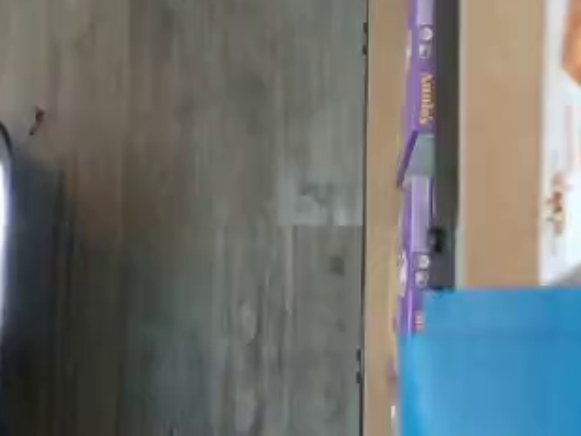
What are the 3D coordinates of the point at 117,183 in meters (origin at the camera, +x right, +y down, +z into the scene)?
(-0.159, -0.032, 1.076)

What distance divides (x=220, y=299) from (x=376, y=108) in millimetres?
227

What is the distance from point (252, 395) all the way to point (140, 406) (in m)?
0.100

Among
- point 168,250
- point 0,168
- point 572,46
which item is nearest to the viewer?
point 572,46

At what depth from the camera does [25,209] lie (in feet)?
3.515

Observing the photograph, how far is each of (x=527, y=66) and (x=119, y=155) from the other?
774mm

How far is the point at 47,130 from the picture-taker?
1085 mm

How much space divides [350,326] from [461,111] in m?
0.718

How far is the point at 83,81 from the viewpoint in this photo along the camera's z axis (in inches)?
43.06

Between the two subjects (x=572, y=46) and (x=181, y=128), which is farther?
(x=181, y=128)

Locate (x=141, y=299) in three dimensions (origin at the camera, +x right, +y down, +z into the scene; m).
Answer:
(-0.135, 0.075, 1.055)

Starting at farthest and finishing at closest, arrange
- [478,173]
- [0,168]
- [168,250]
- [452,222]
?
[168,250] → [0,168] → [452,222] → [478,173]

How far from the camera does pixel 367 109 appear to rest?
103.0 cm

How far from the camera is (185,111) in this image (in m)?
1.088

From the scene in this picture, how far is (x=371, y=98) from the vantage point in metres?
1.022

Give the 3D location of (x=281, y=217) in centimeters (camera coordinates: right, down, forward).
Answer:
(-0.9, -0.1, 106.8)

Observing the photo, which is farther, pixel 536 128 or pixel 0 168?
pixel 0 168

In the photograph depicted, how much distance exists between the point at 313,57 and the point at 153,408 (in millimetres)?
362

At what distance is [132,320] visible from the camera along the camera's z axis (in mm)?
1052

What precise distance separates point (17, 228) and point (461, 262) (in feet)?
2.603

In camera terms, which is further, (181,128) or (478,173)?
(181,128)

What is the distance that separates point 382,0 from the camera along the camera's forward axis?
3.417ft

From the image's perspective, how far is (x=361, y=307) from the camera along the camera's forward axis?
3.444 ft
